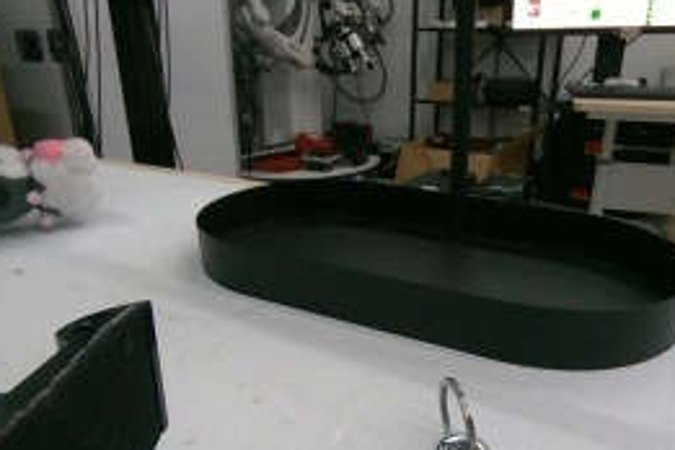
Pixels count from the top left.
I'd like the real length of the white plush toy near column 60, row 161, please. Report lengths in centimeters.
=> 5.4 centimeters
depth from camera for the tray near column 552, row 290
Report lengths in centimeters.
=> 32.2 centimeters
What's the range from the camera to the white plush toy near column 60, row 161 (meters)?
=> 0.403 meters
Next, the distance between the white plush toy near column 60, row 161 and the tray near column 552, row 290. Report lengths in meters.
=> 0.350 meters
